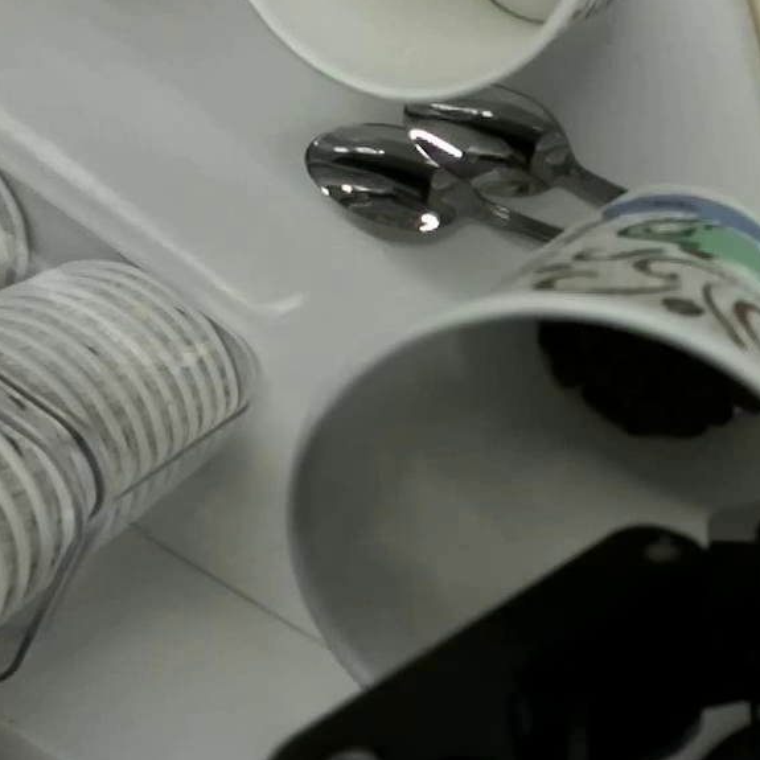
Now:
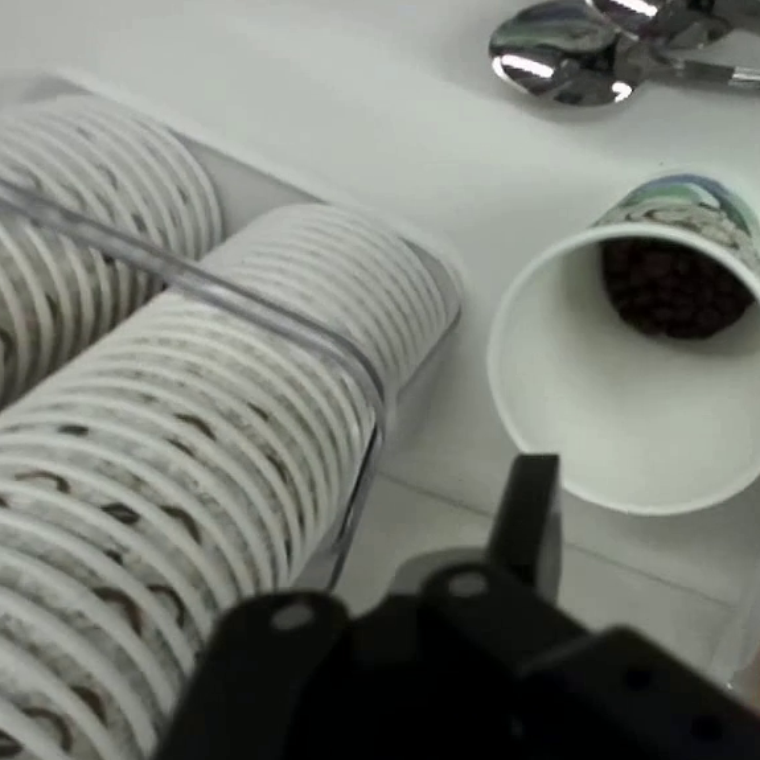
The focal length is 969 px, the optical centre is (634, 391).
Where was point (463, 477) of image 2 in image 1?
[235, 563]
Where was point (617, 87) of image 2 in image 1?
[426, 218]
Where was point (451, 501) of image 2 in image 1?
[219, 584]
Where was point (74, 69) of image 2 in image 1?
out of view
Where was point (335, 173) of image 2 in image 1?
[150, 237]
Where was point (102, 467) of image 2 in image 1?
out of view
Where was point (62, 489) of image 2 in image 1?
out of view
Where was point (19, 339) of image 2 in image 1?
out of view
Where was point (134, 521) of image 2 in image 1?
out of view
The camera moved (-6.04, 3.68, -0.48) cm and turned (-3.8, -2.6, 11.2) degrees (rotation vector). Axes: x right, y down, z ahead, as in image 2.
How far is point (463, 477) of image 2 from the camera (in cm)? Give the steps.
In image 1: (235, 563)
Lens distortion: small
Corrected for the turn = (235, 563) rotated by (3.8, 2.6, -11.2) degrees = (323, 563)
Shift in x = 323 - 463 = -140 px
Pixels from centre = 323 - 634 = -311 px
Depth = (focal length × move right - pixels from centre × move ahead) / shift = (969 × (-6.04) - (-311) × (-0.48)) / (-140) = (-5852.76 - 149.28) / (-140) = -6002.04 / (-140) = 42.9 cm
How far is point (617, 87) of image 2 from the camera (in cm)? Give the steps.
In image 1: (426, 218)
Lens distortion: small
Corrected for the turn = (426, 218) rotated by (3.8, 2.6, -11.2) degrees = (433, 193)
Shift in x = 433 - 617 = -184 px
Pixels from centre = 433 - 634 = -201 px
Depth = (focal length × move right - pixels from centre × move ahead) / shift = (969 × (-6.04) - (-201) × (-0.48)) / (-184) = (-5852.76 - 96.48) / (-184) = -5949.24 / (-184) = 32.3 cm
